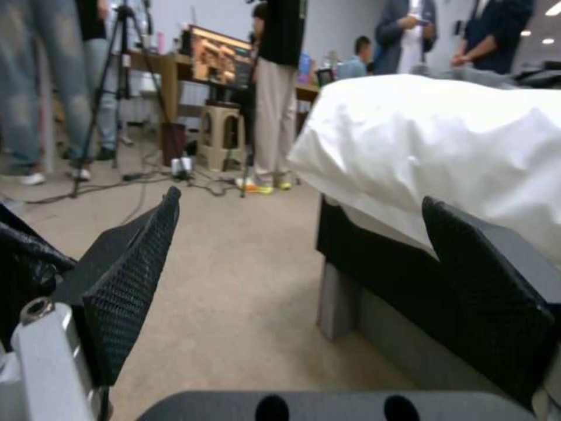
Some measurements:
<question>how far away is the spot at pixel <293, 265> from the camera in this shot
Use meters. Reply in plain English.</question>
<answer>The estimated depth of the spot at pixel <293, 265> from the camera is 1.193 meters.</answer>
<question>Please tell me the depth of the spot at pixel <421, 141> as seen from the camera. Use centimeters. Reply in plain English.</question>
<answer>The estimated depth of the spot at pixel <421, 141> from the camera is 49.3 centimeters.</answer>
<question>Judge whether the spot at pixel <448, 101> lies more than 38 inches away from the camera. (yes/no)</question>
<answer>no</answer>
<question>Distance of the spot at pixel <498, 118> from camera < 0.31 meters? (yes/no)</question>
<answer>no</answer>
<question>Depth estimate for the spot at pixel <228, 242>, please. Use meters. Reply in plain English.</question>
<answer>In this image, the depth of the spot at pixel <228, 242> is roughly 1.316 meters.</answer>
